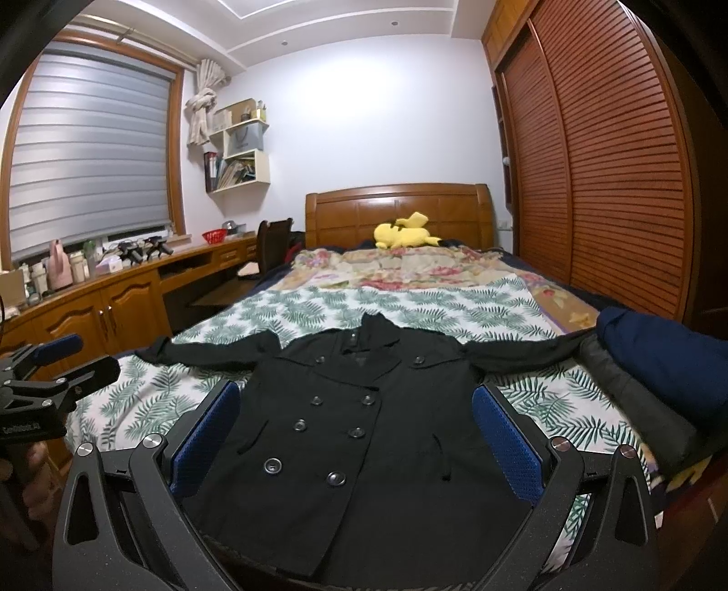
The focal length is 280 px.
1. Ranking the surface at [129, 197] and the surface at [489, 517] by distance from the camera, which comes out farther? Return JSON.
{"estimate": "surface at [129, 197]"}
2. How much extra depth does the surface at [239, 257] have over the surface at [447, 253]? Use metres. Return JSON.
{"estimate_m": 0.31}
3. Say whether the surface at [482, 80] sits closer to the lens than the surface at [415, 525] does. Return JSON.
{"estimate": false}
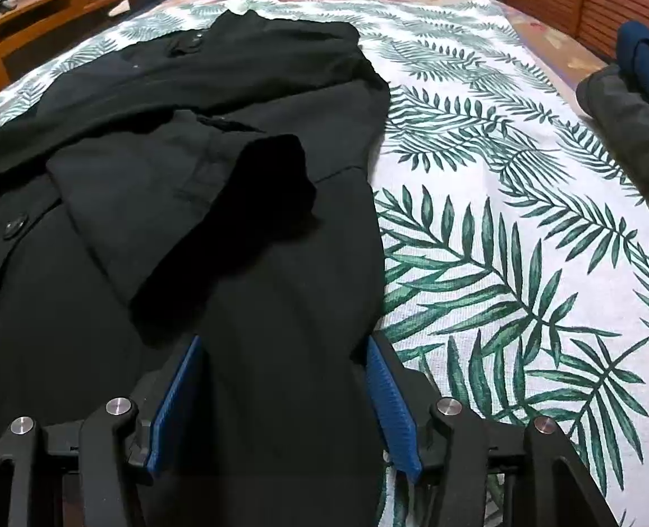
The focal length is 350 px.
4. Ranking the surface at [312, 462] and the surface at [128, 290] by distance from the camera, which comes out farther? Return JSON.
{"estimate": "surface at [128, 290]"}
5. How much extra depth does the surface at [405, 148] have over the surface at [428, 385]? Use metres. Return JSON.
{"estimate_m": 0.14}
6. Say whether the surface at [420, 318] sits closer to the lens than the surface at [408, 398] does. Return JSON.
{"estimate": false}
